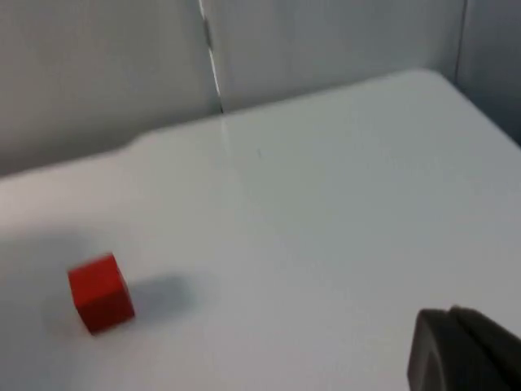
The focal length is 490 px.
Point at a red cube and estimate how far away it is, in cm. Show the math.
Pixel: (98, 287)
Edges: (87, 264), (113, 325)
Size in pixels = √((113 - 87)² + (325 - 264)²) = 66 px
Actual size ≈ 6.9 cm
Depth = focal length · actual size / size in pixels = 490 · 6.9 / 66 = 51.2 cm
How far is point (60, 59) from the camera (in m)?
0.715
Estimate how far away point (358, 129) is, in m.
0.739
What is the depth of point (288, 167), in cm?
69.3
